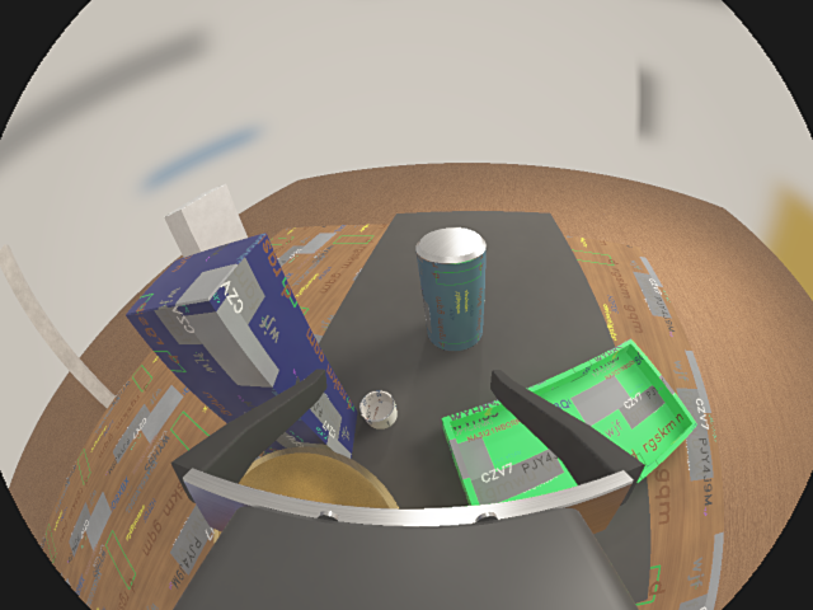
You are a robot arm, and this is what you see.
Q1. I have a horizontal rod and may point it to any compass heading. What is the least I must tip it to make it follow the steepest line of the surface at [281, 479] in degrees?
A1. 68

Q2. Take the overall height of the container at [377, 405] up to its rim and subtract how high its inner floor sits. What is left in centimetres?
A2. 1.6

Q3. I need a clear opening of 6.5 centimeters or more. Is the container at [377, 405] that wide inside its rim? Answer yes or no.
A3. No.

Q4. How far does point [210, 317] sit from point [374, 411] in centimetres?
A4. 19.4

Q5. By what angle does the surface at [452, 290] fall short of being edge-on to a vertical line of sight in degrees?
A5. 0

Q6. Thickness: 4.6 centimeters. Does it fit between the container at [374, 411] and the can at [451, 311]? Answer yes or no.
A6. Yes.

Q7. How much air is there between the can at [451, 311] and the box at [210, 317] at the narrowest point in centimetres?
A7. 11.3

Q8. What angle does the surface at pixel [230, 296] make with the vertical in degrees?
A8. 0

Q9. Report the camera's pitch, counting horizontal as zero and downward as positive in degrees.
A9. 40

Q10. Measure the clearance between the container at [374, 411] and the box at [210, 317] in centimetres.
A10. 0.8

